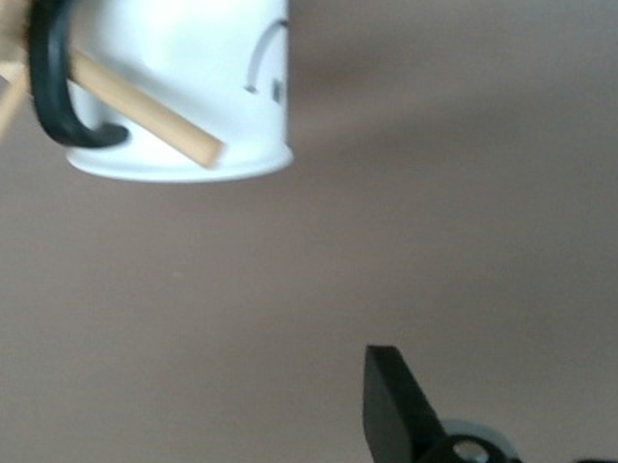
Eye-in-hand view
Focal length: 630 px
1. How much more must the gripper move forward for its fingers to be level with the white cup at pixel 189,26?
That'd be 7.3 centimetres.
